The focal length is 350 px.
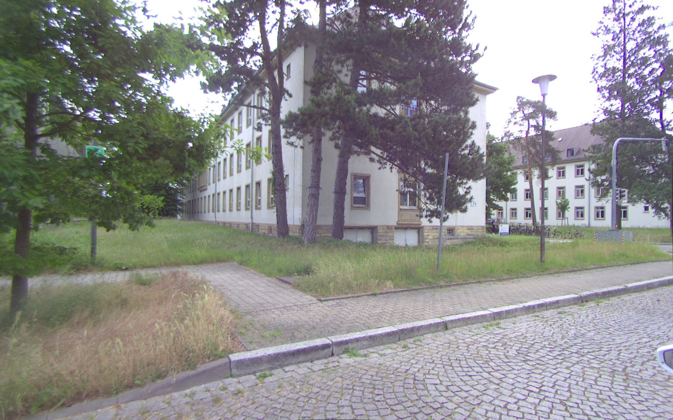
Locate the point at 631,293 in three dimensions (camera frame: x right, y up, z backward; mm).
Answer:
(6571, -1742, -7743)

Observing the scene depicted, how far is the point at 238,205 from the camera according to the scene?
31.8 meters

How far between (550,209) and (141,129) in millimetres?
70992

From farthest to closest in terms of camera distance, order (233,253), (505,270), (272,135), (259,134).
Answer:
(259,134) > (272,135) > (233,253) > (505,270)

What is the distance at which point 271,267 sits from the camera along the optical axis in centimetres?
843

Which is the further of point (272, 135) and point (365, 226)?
point (365, 226)

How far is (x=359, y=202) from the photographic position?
22.5 m

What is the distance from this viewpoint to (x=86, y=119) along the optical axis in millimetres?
5764

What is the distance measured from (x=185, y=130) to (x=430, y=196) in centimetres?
1224

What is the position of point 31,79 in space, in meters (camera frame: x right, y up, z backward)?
(-3.09, 1.29, -3.47)

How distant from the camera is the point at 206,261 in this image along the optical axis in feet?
34.0

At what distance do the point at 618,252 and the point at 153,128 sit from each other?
615 inches

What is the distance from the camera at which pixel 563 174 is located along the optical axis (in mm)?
60828

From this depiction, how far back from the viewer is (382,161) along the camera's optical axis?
67.7 ft

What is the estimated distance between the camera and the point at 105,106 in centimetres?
427

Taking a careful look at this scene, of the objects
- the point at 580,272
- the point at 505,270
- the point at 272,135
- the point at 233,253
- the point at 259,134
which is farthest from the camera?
the point at 259,134

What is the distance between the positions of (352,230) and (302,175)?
4.92 m

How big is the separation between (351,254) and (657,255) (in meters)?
12.9

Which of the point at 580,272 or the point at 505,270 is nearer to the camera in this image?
the point at 505,270

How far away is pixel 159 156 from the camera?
18.4 feet

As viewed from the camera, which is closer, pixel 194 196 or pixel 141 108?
pixel 141 108

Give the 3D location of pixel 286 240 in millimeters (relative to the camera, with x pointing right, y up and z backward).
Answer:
(-2248, -1142, -14818)

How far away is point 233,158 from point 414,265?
97.0 feet
